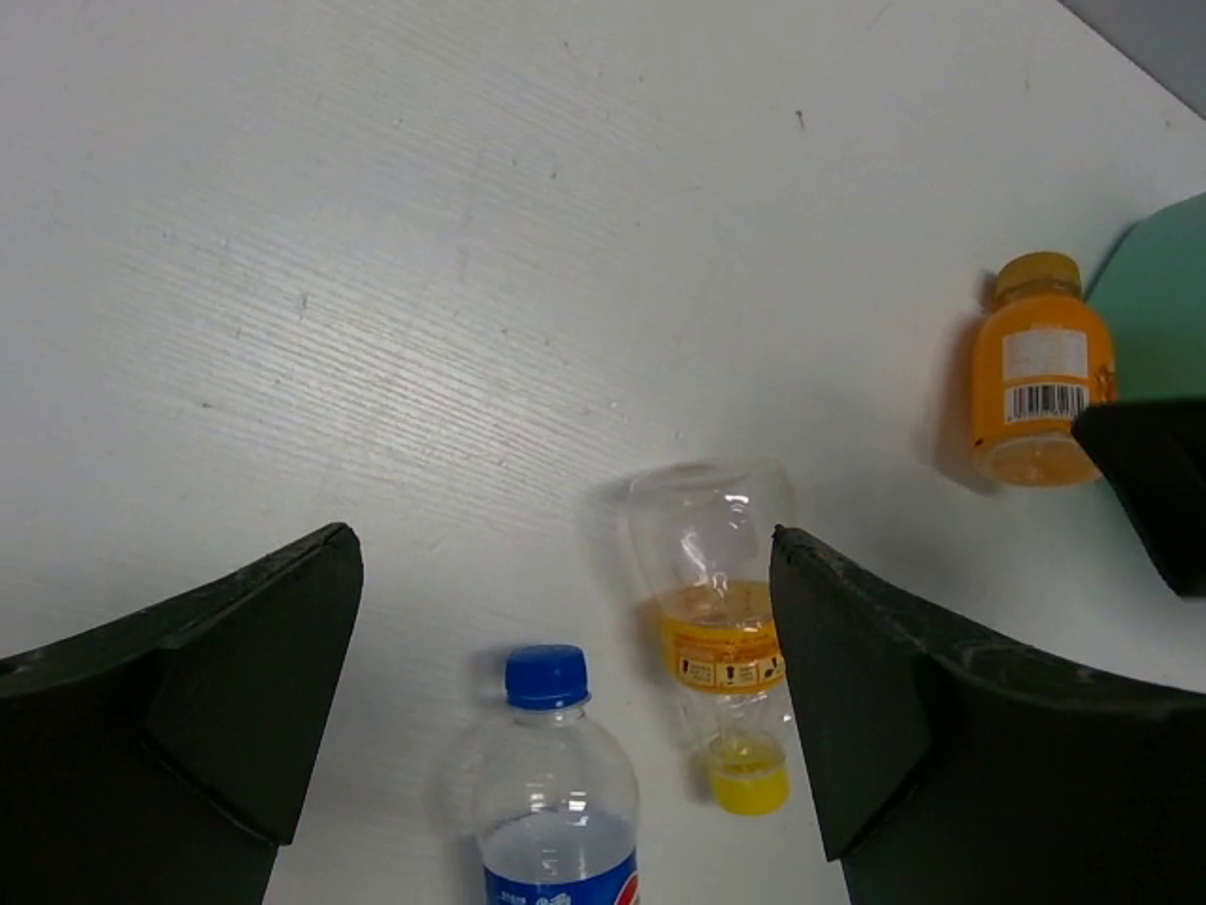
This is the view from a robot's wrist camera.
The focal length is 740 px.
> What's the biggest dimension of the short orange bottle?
12.4 cm.
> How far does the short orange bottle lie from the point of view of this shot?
34.7 cm.
